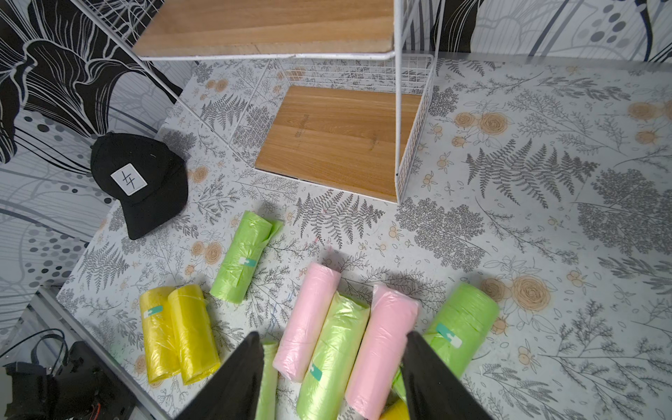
From the camera's view, which side of the pink plastic roll seen at (320, 282) should you push, left or right, to slide it toward the light green roll seen at (460, 326)?
left
Taking error as where the robot ended minus where it should be, in image x increasing rightward: if it should be at the pink plastic roll seen at (320, 282) but ended at the light green roll seen at (460, 326), is the error positive or negative?
positive
